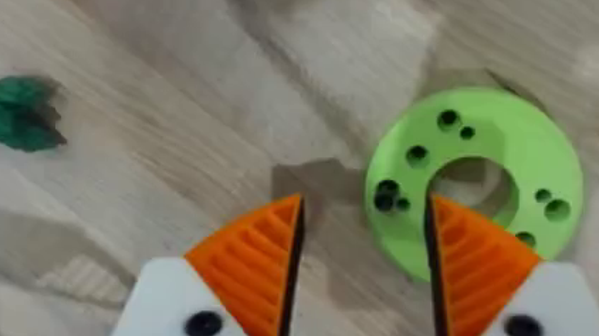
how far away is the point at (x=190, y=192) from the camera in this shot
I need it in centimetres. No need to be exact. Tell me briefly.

26 cm or so.

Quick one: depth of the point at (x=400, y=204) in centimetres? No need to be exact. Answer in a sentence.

I'd say 22 cm.

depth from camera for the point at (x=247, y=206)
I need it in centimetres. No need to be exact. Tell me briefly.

About 26 cm from the camera.

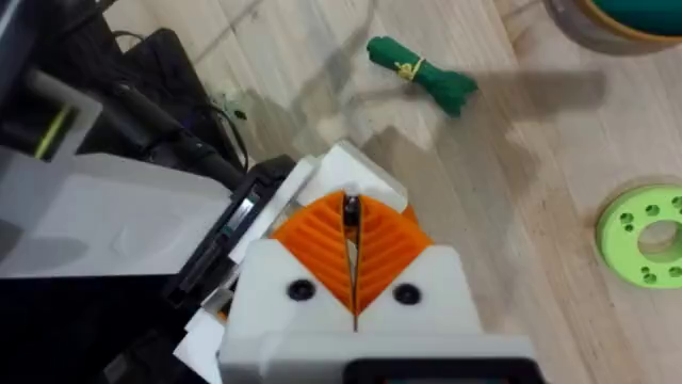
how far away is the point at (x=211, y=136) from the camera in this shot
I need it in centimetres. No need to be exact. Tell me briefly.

40 cm or so.

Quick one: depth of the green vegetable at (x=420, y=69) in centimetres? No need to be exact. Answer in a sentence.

I'd say 34 cm.

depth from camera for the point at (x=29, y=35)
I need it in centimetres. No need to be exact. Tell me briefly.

About 10 cm from the camera.

